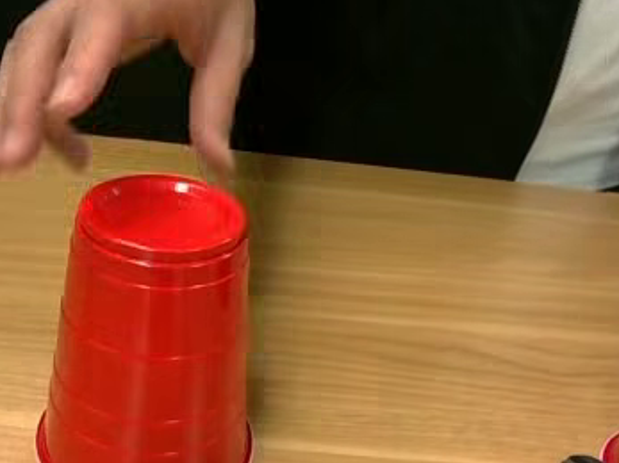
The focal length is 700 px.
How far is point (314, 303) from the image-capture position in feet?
1.37

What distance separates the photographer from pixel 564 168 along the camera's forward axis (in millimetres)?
709

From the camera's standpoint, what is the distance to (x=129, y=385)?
23.8 centimetres

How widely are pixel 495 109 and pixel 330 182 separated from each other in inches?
7.35

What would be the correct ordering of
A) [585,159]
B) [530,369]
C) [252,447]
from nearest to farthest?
[252,447], [530,369], [585,159]

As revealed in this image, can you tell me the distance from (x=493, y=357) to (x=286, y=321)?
4.59 inches

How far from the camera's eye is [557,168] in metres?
0.71

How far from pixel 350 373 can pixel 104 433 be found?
153 millimetres

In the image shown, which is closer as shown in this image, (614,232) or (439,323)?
(439,323)

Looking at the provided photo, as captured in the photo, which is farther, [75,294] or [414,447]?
[414,447]

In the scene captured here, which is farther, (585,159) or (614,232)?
(585,159)

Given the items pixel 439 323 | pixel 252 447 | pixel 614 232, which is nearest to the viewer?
pixel 252 447

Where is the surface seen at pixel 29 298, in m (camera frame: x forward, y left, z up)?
(0.369, 0.155, -0.037)

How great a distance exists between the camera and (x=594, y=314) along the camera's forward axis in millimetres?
467

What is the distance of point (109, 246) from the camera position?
0.736 feet

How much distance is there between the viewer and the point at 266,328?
38.6 centimetres

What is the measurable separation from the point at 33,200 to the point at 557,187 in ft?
1.48

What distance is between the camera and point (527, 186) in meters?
0.65

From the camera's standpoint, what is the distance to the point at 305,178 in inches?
22.83

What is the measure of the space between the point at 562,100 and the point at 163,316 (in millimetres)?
543

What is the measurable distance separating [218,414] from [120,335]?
0.166 feet

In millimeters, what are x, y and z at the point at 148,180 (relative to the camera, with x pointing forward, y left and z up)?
(262, 61, 19)

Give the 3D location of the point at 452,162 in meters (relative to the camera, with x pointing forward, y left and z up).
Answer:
(0.692, -0.133, 0.065)
